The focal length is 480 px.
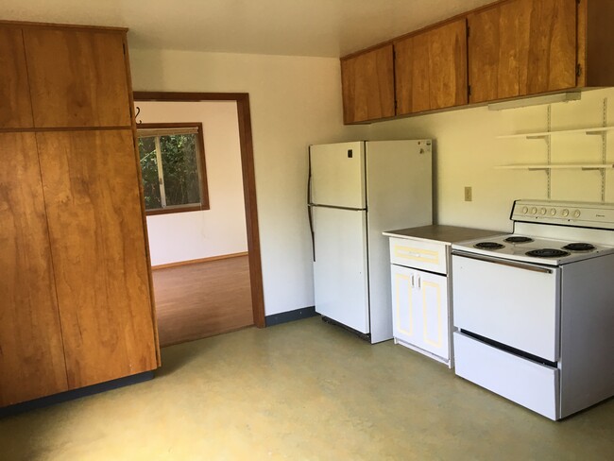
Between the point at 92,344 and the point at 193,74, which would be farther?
the point at 193,74

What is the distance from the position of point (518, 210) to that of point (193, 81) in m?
2.61

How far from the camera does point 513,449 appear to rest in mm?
2352

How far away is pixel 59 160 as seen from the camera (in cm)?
293

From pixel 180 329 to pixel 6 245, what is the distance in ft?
6.05

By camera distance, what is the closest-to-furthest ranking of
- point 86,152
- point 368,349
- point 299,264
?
point 86,152 → point 368,349 → point 299,264

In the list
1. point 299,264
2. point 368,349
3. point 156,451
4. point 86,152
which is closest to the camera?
point 156,451

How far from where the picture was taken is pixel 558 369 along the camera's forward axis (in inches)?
98.1

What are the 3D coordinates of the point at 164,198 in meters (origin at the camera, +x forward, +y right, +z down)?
(7.06, -2.08, -0.46)

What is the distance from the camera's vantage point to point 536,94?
277 cm

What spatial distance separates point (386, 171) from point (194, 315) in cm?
241

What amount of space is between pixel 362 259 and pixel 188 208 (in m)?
4.15

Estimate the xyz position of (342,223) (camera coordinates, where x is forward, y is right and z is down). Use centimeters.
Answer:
(384, 28, -6)

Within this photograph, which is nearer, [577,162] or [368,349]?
[577,162]

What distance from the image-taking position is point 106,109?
9.87ft

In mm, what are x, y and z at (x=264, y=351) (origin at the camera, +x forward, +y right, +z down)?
(3748, -326, 942)

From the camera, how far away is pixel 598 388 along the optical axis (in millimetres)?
2678

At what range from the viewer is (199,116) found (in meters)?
7.04

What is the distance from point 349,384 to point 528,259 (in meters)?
1.36

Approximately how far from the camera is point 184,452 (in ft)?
8.18

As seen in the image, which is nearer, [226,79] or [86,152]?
[86,152]

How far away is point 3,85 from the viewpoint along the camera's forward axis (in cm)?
276

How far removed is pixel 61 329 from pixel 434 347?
2.45 meters
